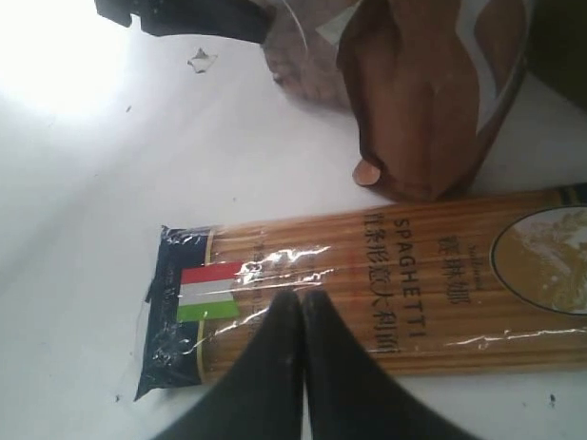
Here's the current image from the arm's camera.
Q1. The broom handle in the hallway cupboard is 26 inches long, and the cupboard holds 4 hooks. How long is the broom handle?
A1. 26 inches

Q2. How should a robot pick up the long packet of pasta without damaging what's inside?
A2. Grip it gently around the middle and keep it level so the brittle strands don't bend or snap.

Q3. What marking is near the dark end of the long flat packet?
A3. A red, white and green striped flag

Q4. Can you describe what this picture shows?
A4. A long packet of spaghetti lies on a white surface near a shiny brown package, with dark gripper parts in view at the edges.

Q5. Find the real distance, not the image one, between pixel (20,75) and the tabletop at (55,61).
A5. 3.4 cm

